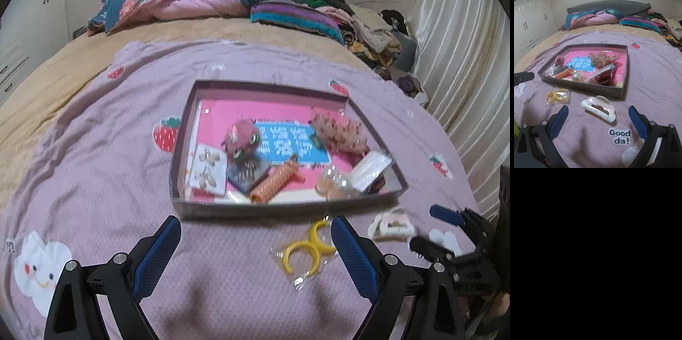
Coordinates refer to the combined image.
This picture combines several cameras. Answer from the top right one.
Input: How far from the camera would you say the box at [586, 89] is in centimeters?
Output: 19.0
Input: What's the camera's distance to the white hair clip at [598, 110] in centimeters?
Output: 14.8
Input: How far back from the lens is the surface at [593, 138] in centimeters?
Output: 12.9
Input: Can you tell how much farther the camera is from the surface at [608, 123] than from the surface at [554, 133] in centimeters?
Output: 8.3
